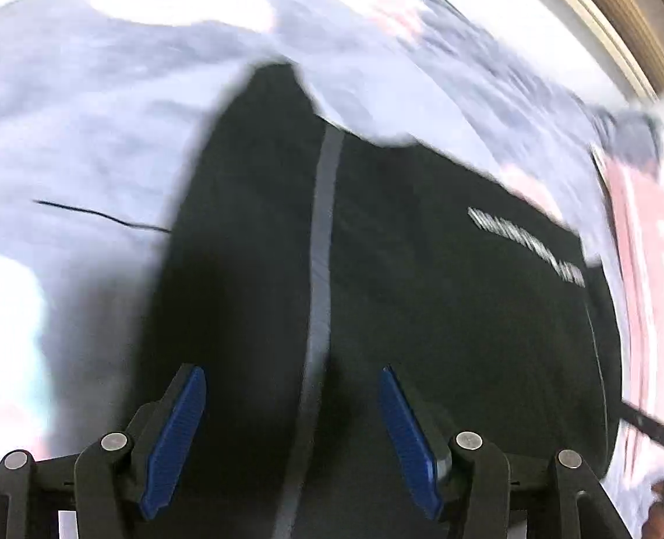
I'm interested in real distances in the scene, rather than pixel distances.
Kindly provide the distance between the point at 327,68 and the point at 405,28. 24.8 cm.
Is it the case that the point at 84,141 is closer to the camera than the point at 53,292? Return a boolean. False
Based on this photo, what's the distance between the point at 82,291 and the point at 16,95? 19.6 cm.
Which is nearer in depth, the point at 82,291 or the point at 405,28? The point at 82,291.
